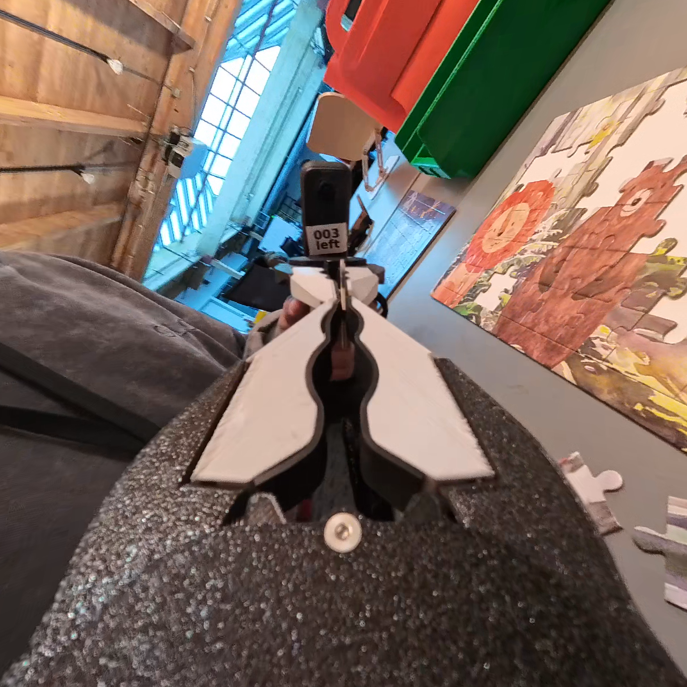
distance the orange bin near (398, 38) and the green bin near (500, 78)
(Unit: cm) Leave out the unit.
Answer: 32.6
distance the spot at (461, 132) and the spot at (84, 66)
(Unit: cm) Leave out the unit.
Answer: 466.9
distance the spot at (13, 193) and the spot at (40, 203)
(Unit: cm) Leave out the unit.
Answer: 35.7
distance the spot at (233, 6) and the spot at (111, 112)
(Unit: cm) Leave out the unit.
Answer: 206.0
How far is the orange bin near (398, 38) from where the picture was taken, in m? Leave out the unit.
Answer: 0.553
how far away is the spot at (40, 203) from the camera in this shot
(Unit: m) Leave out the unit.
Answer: 3.498
